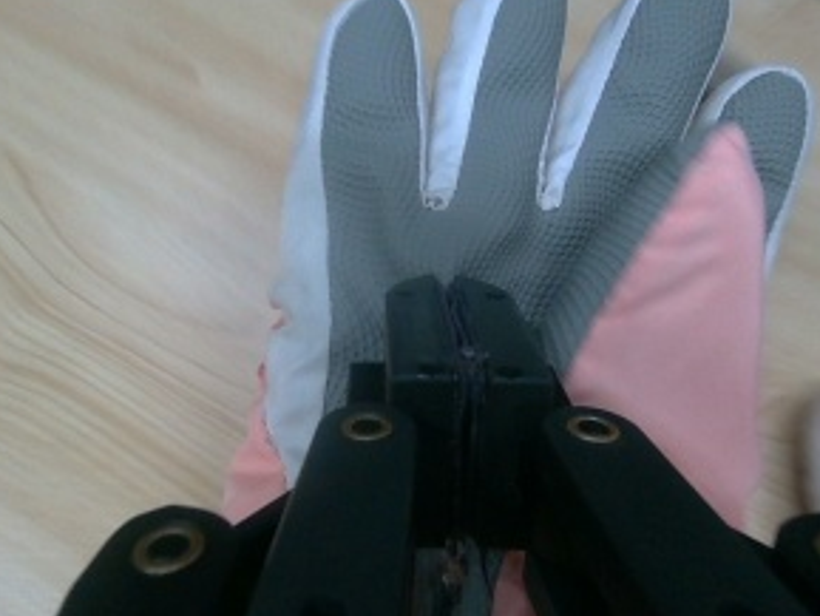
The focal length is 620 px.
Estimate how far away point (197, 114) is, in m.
0.198
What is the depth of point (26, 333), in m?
0.161
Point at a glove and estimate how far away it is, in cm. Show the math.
Position in the image: (597, 197)
Edge pixels: (285, 213), (763, 284)
Size in pixels = sqrt((763 - 285)^2 + (284 - 213)^2) = 483 px
True size: about 9.8 cm
Depth = focal length * true size / size in pixels = 620 * 9.8 / 483 = 12.6 cm
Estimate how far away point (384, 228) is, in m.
0.131
